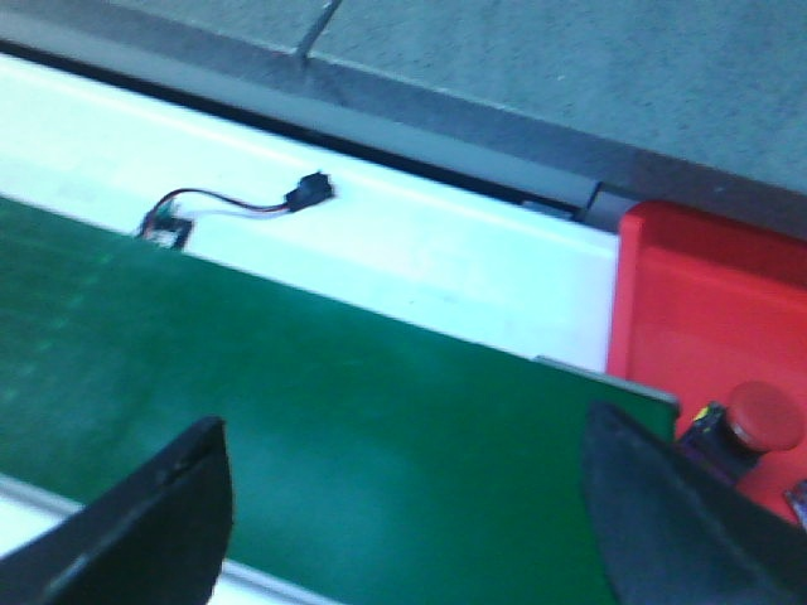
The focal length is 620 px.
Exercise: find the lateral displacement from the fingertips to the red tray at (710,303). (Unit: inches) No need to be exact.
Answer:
Right by 9 inches
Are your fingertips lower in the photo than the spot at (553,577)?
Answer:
No
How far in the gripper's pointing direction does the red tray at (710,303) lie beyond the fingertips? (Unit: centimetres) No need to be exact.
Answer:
32 centimetres
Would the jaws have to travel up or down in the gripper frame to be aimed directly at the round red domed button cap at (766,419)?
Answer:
Down
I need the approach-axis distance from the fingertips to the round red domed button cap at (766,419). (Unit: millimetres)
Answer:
182 millimetres
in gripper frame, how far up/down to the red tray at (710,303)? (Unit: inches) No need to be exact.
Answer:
Down by 4 inches
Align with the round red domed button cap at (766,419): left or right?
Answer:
Right
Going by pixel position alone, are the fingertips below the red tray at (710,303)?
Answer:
Yes
